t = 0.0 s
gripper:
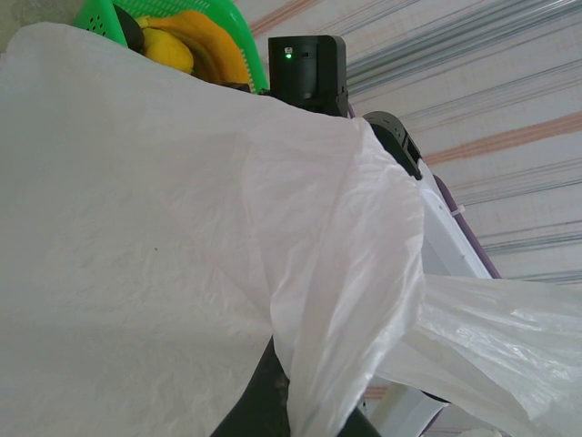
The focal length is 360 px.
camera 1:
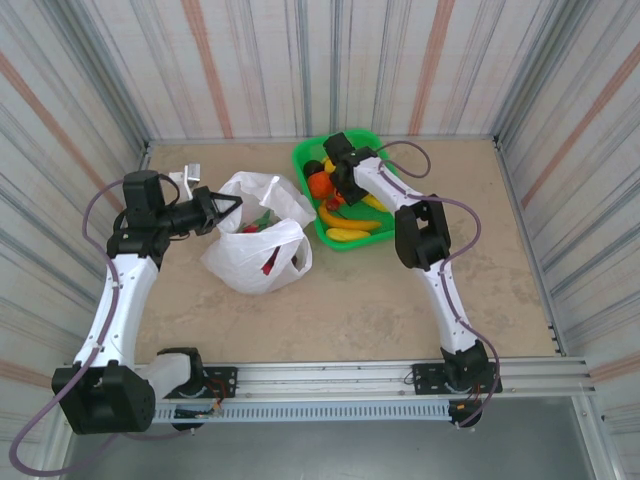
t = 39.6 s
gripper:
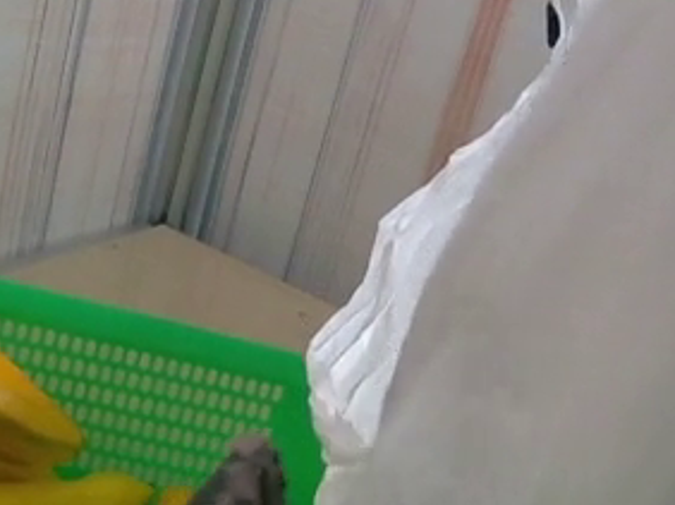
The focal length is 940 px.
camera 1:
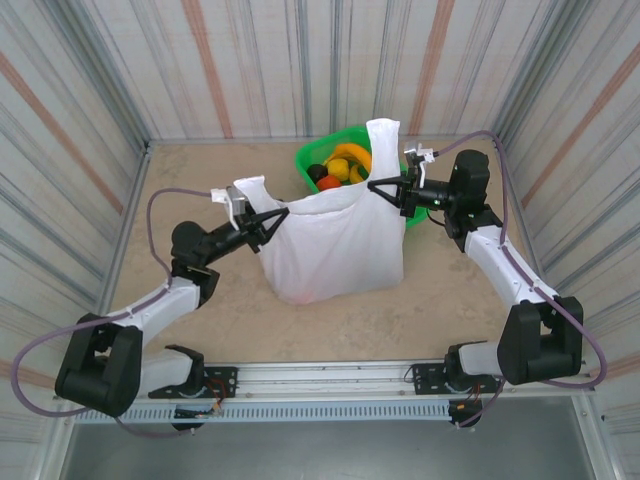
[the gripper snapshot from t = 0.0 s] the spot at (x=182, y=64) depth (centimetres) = 41.7
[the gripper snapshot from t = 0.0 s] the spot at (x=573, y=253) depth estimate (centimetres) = 69.0
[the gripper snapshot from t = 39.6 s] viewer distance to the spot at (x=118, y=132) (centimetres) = 85.7
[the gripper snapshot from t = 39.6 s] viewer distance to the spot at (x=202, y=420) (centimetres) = 52.3
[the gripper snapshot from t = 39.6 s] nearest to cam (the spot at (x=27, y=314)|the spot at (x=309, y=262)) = spot at (x=27, y=314)
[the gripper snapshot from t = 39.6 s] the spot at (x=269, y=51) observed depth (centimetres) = 88.2
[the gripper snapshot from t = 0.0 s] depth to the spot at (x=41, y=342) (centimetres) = 20.1
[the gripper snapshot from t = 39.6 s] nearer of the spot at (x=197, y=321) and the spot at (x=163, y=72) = spot at (x=197, y=321)
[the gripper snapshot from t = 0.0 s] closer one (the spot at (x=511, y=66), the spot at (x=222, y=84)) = spot at (x=222, y=84)
